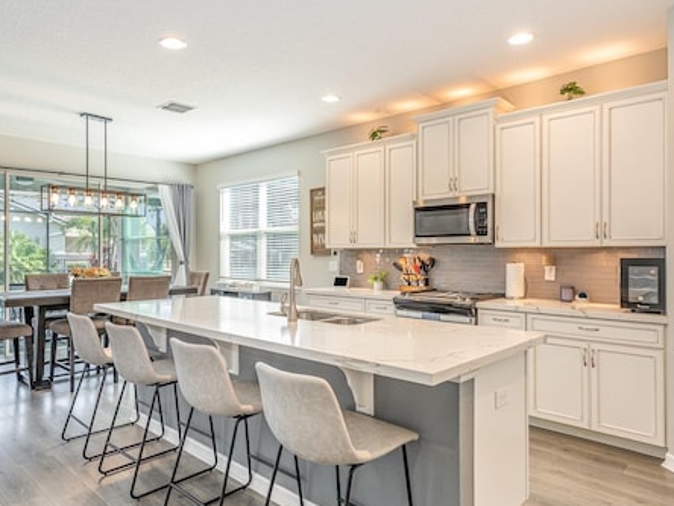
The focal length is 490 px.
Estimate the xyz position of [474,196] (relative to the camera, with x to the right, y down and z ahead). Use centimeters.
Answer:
(116, -48, 415)

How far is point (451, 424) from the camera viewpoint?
72.6 inches

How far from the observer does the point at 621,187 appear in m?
3.39

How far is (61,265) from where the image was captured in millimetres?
6222

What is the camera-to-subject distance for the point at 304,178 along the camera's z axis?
6030mm

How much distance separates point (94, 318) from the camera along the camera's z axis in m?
4.96

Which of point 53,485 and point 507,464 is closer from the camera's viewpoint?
point 507,464

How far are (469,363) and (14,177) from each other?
6087 millimetres

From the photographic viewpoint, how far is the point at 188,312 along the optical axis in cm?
301

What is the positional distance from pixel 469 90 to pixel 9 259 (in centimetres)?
549

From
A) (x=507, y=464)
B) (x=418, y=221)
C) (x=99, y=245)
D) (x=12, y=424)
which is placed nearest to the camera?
(x=507, y=464)

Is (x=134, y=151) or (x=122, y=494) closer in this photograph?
(x=122, y=494)

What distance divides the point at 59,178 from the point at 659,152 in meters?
6.34

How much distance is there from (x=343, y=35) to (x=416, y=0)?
1.95 ft

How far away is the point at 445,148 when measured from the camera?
4.28m

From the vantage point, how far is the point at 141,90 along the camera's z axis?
421 cm

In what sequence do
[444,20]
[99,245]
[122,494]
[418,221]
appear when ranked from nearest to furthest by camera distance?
[122,494] < [444,20] < [418,221] < [99,245]

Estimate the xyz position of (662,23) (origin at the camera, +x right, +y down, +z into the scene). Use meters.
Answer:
(2.05, -1.44, 3.13)

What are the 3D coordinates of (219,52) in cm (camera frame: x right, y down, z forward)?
(-84, -143, 344)

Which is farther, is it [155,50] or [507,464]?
[155,50]

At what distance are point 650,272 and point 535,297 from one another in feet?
3.32

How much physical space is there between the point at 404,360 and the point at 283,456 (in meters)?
1.19

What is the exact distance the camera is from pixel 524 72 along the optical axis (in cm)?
395
